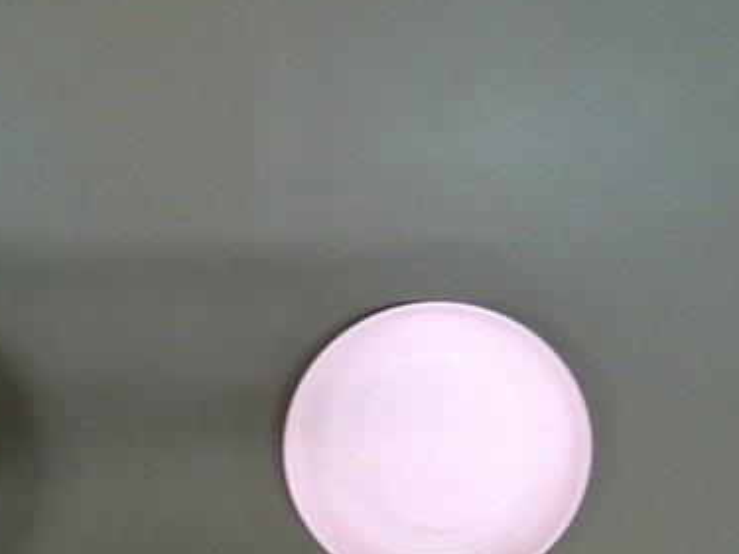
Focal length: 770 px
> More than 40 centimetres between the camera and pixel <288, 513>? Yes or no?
Yes.
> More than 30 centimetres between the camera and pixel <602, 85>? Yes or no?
Yes.
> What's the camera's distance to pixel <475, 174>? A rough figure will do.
50 centimetres.
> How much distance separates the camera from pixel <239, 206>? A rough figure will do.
50 centimetres.
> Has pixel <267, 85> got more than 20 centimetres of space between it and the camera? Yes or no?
Yes.
